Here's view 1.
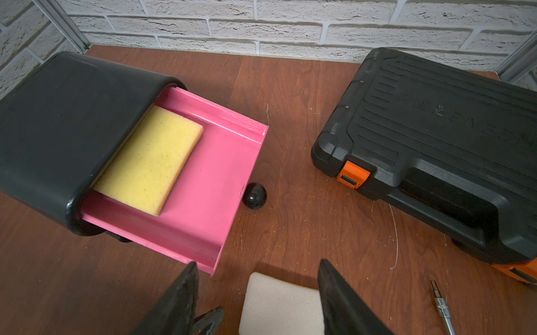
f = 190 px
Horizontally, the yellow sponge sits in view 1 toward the left.
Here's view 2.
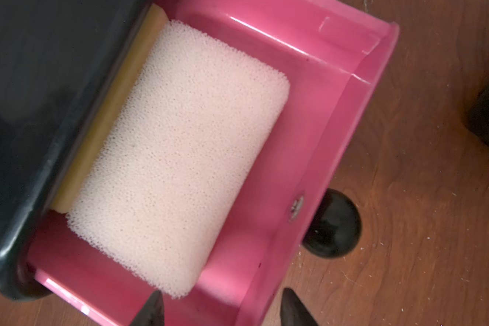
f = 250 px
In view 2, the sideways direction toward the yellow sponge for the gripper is left.
